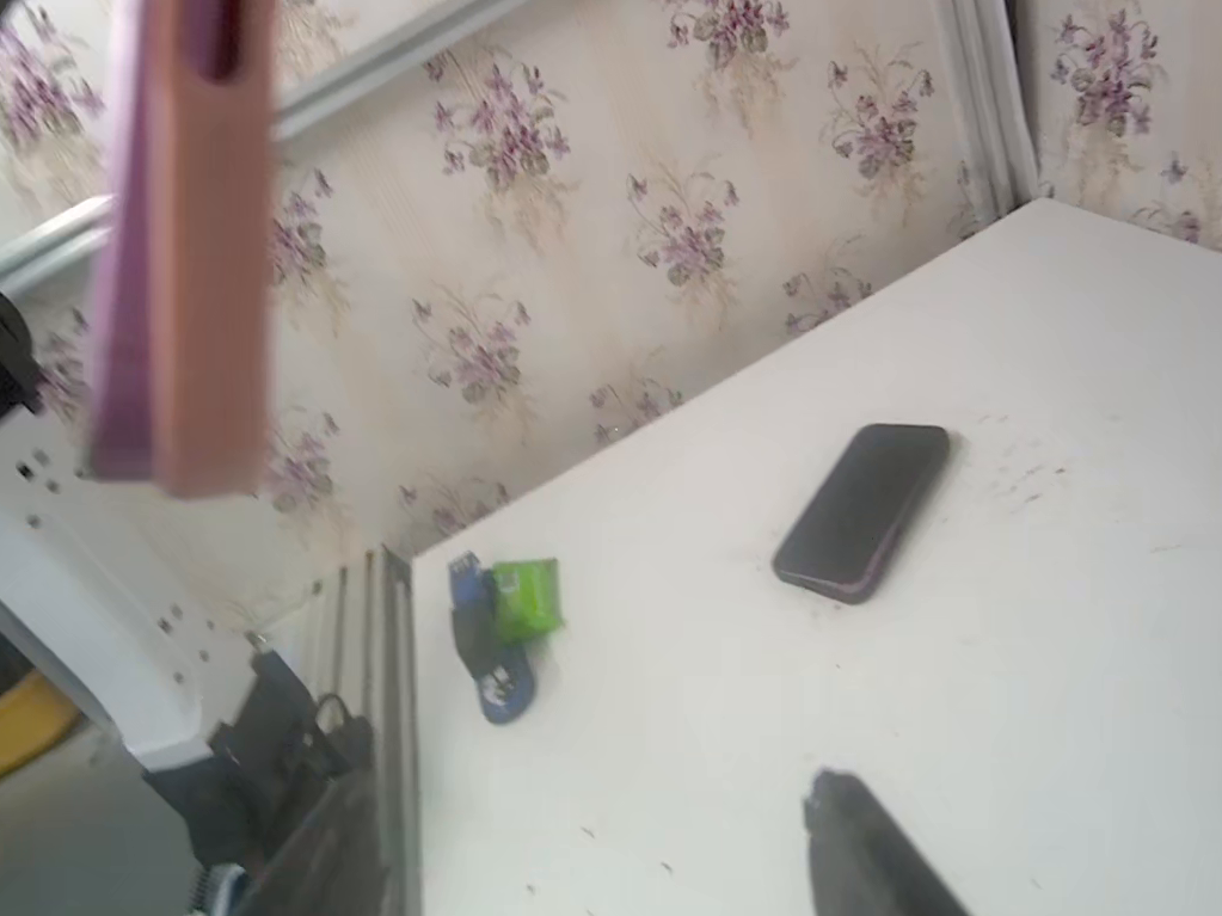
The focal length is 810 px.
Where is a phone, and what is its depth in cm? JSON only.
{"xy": [845, 536], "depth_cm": 54.1}
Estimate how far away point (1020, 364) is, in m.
0.617
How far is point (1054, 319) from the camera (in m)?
0.643
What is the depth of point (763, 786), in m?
0.444
